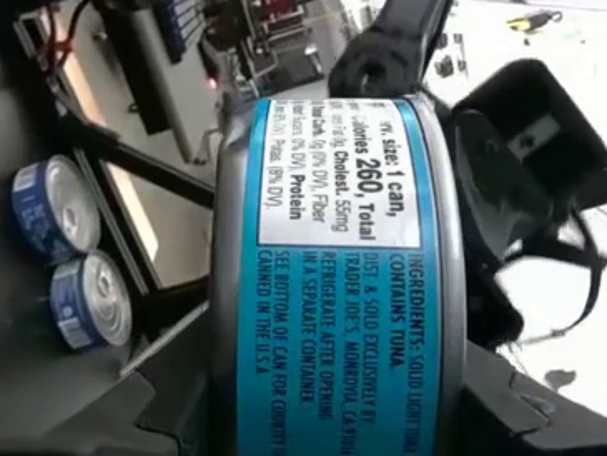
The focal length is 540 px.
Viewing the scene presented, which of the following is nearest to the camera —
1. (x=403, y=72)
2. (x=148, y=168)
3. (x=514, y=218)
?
(x=514, y=218)

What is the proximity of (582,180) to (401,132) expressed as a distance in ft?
0.63

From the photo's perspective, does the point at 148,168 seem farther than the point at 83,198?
Yes

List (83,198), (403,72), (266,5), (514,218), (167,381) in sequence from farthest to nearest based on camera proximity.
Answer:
(266,5) > (83,198) > (403,72) > (514,218) > (167,381)

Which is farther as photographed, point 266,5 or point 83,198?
point 266,5

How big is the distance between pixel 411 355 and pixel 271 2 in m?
3.96

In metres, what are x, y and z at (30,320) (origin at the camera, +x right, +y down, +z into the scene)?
(-0.207, 0.070, 0.391)

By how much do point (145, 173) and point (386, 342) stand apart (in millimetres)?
501

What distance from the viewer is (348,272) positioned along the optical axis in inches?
2.93

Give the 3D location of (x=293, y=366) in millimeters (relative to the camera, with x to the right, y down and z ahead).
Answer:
(-1, 18, 71)

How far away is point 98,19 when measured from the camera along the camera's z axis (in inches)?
29.34

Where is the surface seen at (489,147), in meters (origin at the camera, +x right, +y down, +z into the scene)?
(0.077, -0.034, 0.231)

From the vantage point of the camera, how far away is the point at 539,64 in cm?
23.5

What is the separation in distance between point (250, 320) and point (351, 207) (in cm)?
2.2

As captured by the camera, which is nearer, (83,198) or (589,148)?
(589,148)

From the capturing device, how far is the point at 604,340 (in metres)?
3.09

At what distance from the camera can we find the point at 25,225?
40.6 centimetres

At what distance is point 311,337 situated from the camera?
0.07 m

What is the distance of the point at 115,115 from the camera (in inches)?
28.67

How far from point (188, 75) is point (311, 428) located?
40.02 inches

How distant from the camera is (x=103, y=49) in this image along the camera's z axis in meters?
0.75

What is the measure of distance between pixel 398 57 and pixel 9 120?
1.064ft

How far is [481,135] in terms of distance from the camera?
0.755 feet
